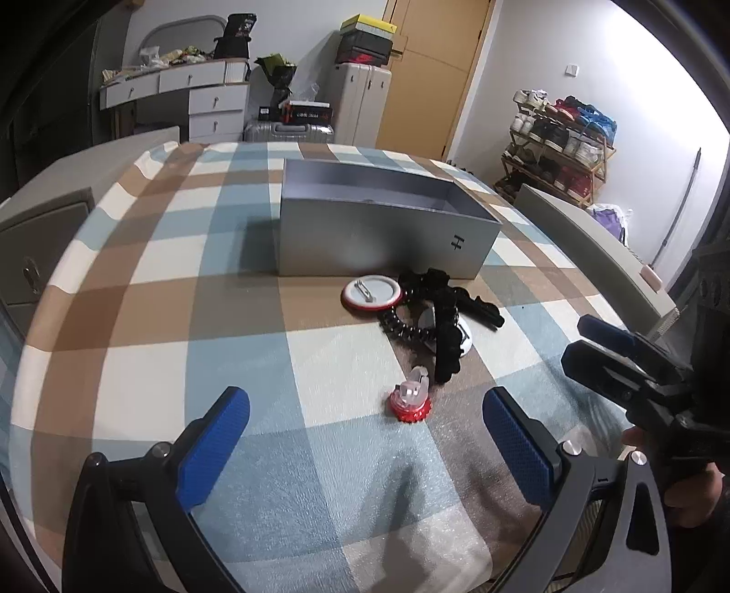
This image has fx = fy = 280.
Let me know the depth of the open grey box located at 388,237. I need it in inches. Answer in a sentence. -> The distance between the lens and the open grey box located at 388,237 is 7.9 inches.
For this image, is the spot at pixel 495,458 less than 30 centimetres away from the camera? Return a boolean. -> True
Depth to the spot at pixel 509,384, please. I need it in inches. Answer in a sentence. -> The spot at pixel 509,384 appears at a camera distance of 6.9 inches.
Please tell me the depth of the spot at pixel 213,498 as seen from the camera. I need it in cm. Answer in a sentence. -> The spot at pixel 213,498 sits 9.2 centimetres from the camera.
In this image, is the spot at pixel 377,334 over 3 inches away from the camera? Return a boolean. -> True
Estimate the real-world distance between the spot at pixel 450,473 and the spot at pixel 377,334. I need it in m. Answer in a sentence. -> The estimated distance from the spot at pixel 377,334 to the spot at pixel 450,473 is 0.098 metres.
